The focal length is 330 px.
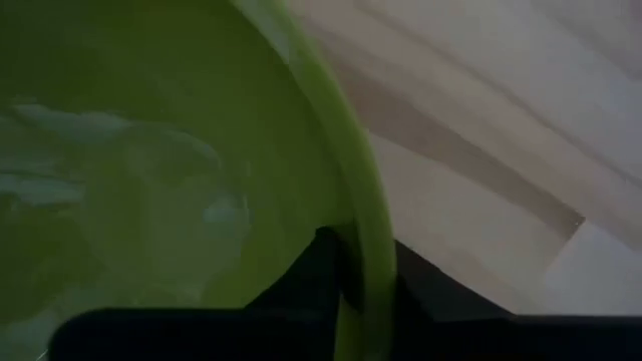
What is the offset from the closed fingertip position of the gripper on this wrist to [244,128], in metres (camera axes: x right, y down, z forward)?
(-0.040, -0.039, 0.016)

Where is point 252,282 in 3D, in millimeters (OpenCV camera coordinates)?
(-28, 41, 132)

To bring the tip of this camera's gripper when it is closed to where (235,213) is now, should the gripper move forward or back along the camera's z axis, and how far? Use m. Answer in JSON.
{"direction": "forward", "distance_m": 0.026}

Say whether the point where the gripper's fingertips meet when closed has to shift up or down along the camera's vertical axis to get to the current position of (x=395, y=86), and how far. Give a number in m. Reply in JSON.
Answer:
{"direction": "up", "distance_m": 0.060}

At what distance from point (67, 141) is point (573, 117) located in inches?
8.68

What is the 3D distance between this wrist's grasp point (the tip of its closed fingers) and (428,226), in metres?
0.06

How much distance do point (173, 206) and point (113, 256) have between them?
0.03 m

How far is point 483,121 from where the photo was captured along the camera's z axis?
0.15 m

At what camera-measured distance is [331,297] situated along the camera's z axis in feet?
0.21

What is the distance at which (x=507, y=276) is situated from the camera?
164mm

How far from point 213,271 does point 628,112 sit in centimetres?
20.0

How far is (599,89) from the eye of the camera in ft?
0.48

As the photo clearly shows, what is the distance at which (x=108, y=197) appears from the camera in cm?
13.6

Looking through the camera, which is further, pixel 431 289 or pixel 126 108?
pixel 126 108

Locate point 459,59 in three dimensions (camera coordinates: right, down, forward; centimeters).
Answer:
(6.0, -5.4, 14.2)

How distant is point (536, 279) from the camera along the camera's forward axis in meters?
0.17

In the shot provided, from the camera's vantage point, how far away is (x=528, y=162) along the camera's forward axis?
15.2 cm

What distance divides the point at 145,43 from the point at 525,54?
156 millimetres

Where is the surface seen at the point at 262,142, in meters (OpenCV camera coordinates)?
(-0.023, -0.015, 0.125)

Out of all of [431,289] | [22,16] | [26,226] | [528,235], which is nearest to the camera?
[431,289]

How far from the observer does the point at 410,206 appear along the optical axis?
15.5cm

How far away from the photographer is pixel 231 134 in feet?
0.42

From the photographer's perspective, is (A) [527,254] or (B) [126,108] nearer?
(B) [126,108]

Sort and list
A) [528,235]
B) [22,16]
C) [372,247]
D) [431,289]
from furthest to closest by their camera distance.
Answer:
[528,235]
[22,16]
[372,247]
[431,289]

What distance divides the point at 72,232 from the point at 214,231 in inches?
2.39

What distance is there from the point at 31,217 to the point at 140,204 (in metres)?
0.04

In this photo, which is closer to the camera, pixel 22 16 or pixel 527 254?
pixel 22 16
